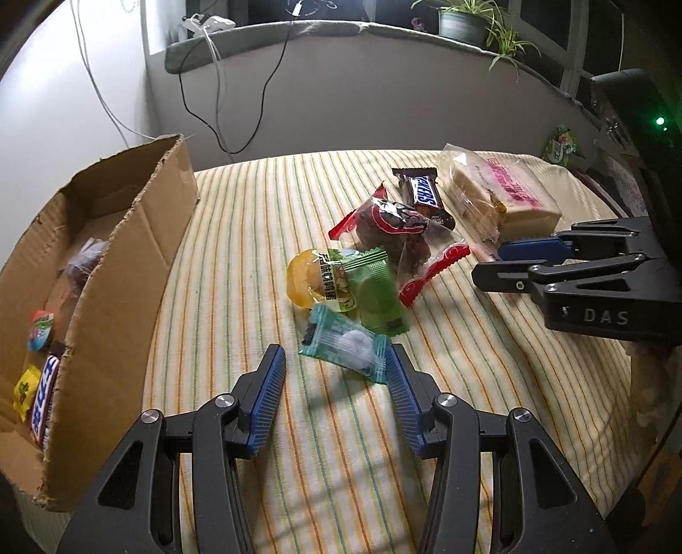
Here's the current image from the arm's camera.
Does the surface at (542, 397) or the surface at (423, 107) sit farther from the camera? surface at (423, 107)
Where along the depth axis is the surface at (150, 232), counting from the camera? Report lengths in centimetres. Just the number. 12.2
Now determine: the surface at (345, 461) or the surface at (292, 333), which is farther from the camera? surface at (292, 333)
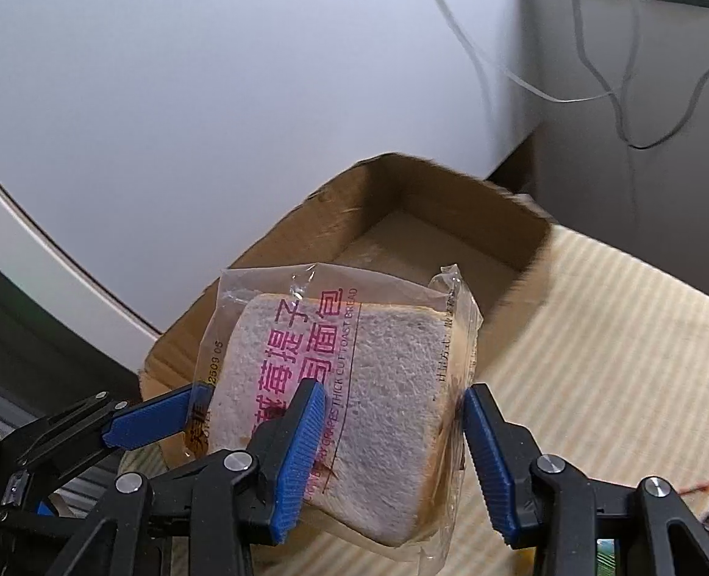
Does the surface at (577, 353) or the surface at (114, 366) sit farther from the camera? surface at (114, 366)
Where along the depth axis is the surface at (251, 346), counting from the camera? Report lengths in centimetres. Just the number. 14.5
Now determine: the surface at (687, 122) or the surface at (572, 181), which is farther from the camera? surface at (572, 181)
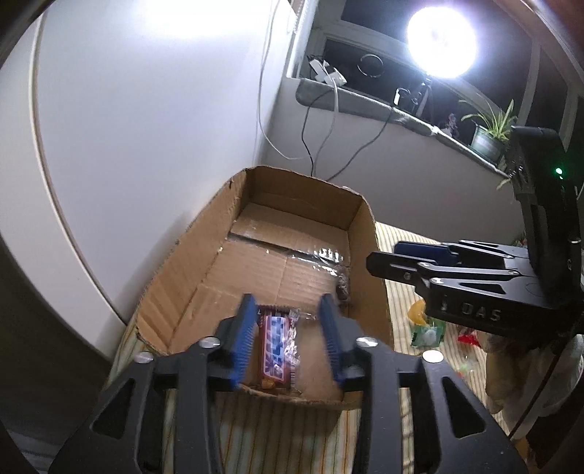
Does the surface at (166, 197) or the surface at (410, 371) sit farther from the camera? surface at (166, 197)
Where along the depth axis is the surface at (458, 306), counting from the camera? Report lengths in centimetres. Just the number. 7.6
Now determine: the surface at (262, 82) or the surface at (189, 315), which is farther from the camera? surface at (262, 82)
